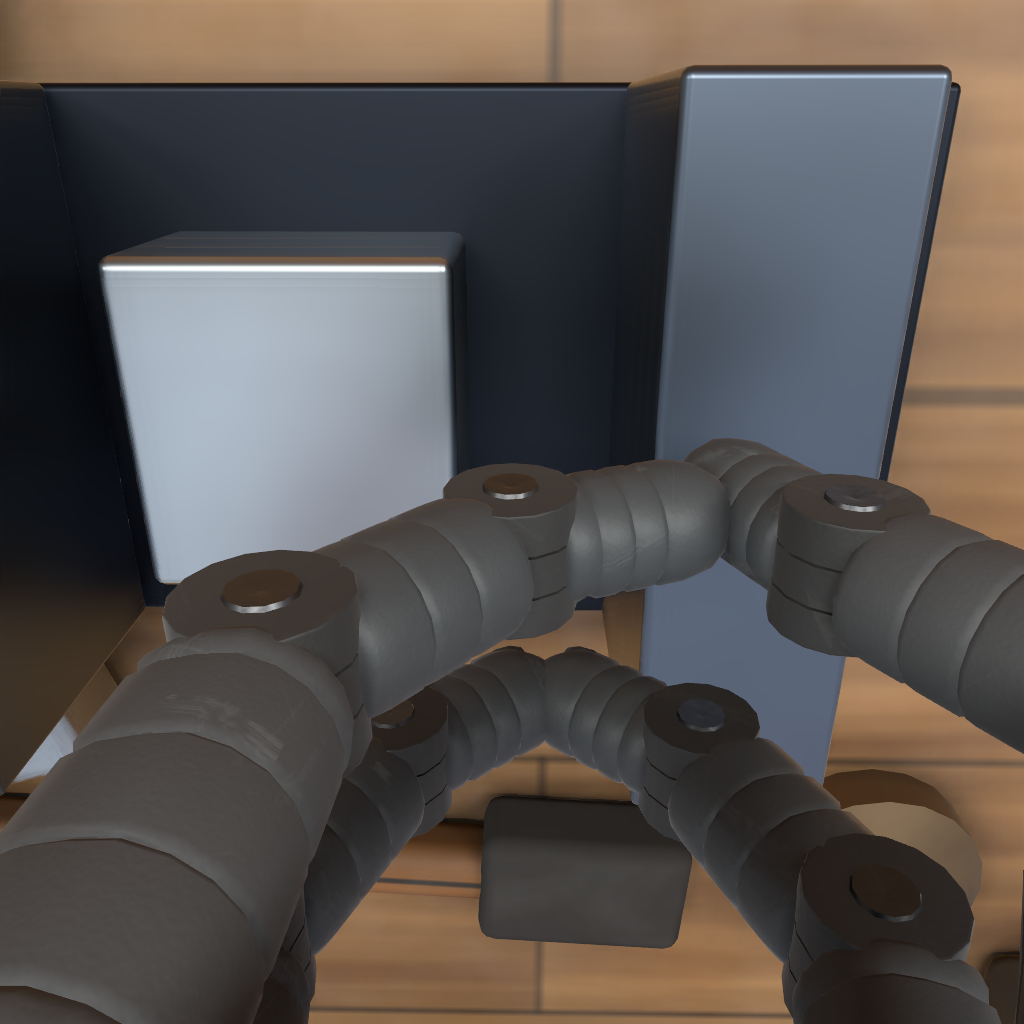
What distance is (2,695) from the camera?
0.188 m

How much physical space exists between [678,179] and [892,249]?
0.117 ft

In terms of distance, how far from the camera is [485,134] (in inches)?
8.14

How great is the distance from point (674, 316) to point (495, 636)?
2.81 inches

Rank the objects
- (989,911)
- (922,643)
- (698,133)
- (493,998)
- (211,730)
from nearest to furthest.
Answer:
1. (211,730)
2. (922,643)
3. (698,133)
4. (989,911)
5. (493,998)

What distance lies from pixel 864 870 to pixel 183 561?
0.158m

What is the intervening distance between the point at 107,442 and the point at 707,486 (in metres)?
0.182

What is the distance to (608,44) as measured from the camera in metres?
0.216

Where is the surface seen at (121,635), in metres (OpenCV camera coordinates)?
(-0.107, 0.034, 0.244)

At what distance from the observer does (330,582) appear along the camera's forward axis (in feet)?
0.273

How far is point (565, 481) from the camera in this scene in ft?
0.348

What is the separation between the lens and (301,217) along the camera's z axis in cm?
21.5

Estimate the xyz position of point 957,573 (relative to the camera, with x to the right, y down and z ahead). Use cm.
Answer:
(4.3, 0.6, 8.6)

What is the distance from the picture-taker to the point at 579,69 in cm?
21.9

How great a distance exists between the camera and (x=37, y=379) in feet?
0.659

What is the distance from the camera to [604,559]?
0.342 ft

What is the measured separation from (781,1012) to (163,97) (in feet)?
1.261

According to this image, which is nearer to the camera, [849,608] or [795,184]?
[849,608]

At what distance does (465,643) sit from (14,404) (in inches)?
5.82

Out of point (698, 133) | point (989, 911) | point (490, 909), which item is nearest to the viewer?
point (698, 133)

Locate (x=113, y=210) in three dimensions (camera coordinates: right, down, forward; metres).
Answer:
(-0.097, -0.073, 0.215)

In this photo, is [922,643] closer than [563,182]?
Yes

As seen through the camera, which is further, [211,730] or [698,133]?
[698,133]
